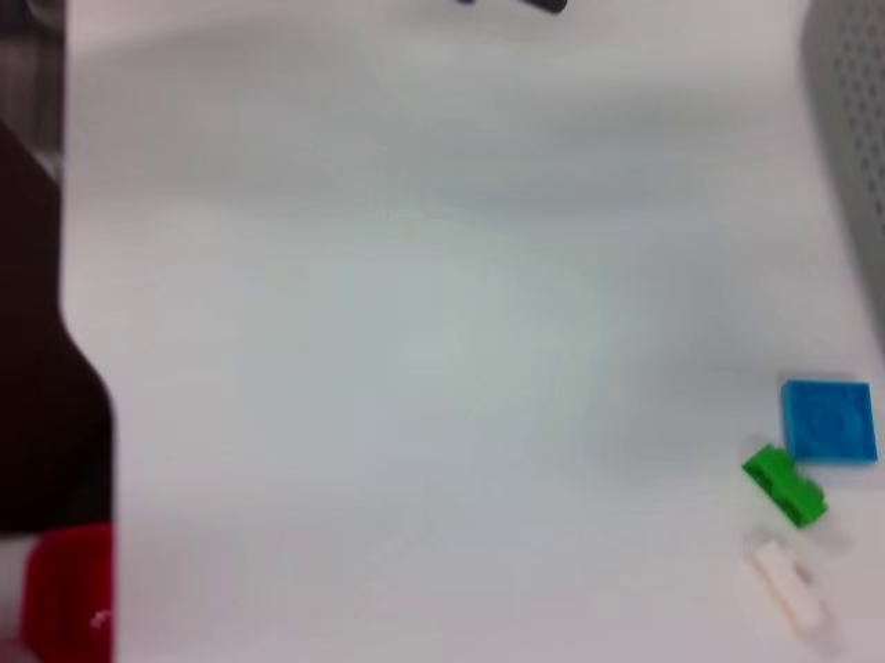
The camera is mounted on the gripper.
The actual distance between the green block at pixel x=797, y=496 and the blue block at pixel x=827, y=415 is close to 1.5in.
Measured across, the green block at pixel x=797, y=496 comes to 0.5in.
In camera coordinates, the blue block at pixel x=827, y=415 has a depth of 13.2in.
